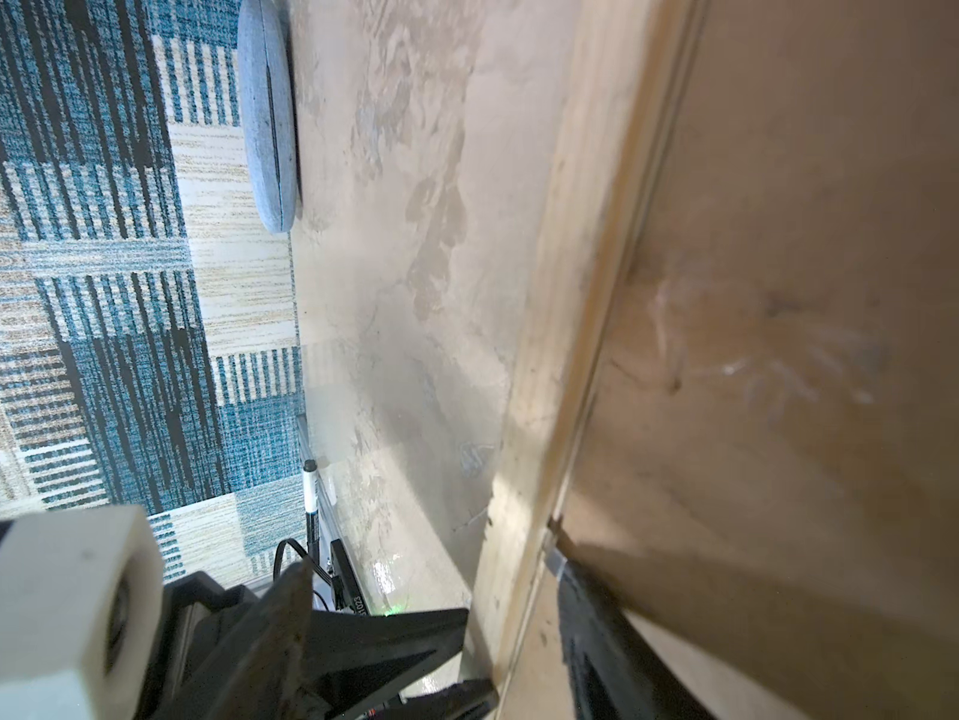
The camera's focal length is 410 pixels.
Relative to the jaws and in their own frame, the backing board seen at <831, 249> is 50 mm to the right, 76 mm up and 12 mm back.
